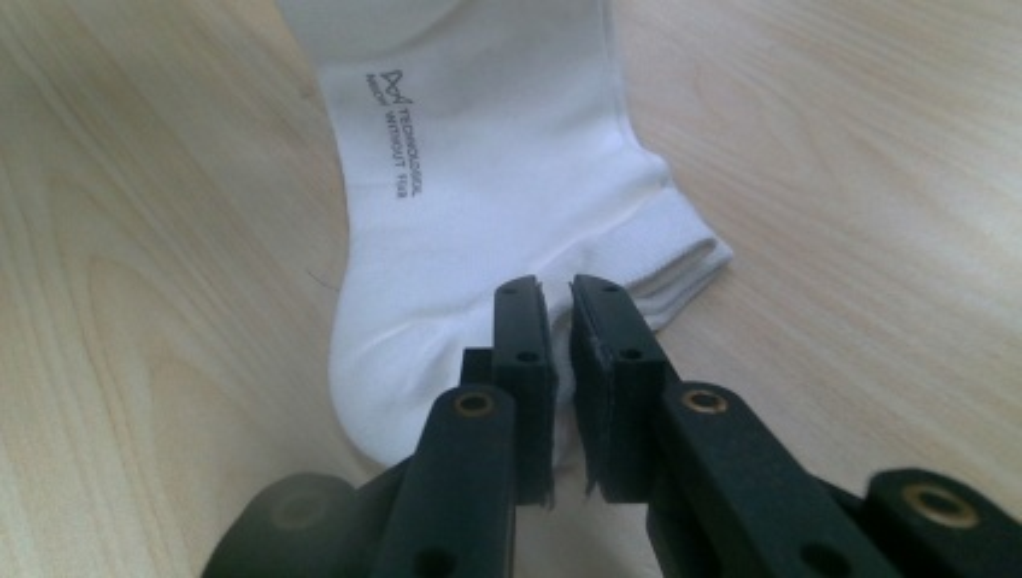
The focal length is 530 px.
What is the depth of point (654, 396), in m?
0.07
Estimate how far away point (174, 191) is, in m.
0.16
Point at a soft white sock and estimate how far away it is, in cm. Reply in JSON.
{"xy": [504, 184], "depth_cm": 13.9}
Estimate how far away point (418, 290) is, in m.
0.12
